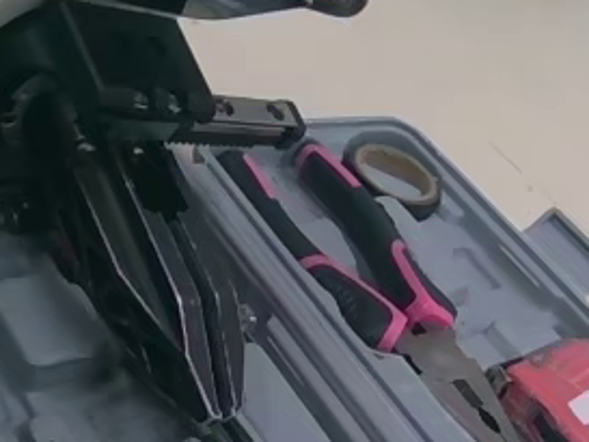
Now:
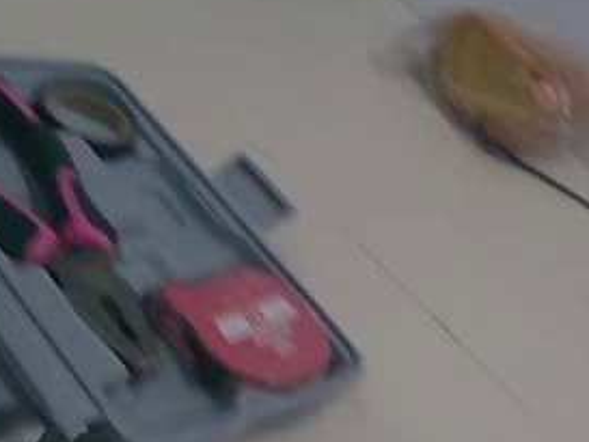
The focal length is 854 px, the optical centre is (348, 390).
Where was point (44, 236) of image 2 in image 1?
[395, 317]
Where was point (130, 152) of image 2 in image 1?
[437, 209]
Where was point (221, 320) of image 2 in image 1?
[572, 400]
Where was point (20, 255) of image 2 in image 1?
[377, 341]
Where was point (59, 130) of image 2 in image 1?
[379, 195]
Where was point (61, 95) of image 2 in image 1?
[364, 154]
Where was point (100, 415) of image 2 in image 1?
out of view
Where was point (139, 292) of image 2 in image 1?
[486, 373]
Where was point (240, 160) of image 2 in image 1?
[553, 215]
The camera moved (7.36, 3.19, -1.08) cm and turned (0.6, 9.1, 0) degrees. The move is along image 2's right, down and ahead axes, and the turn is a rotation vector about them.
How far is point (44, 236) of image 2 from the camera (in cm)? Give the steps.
Same point in image 1: (395, 317)
Lens distortion: small
Without the rotation = (395, 317) rotated by (-0.6, -9.1, 0) degrees = (259, 326)
Shift in x = 259 - 44 = 215 px
Pixels from centre = 259 - 348 = -89 px
Depth = (focal length * move right - pixels from centre * move ahead) / shift = (854 * 7.36 - (-89) * (-1.08)) / 215 = (6285.44 - 96.12) / 215 = 6189.32 / 215 = 28.8 cm
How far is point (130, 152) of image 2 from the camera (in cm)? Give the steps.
Same point in image 1: (437, 209)
Lens distortion: small
Without the rotation = (437, 209) rotated by (-0.6, -9.1, 0) degrees = (301, 219)
Shift in x = 301 - 130 = 171 px
Pixels from centre = 301 - 348 = -47 px
Depth = (focal length * move right - pixels from centre * move ahead) / shift = (854 * 7.36 - (-47) * (-1.08)) / 171 = (6285.44 - 50.76) / 171 = 6234.68 / 171 = 36.5 cm
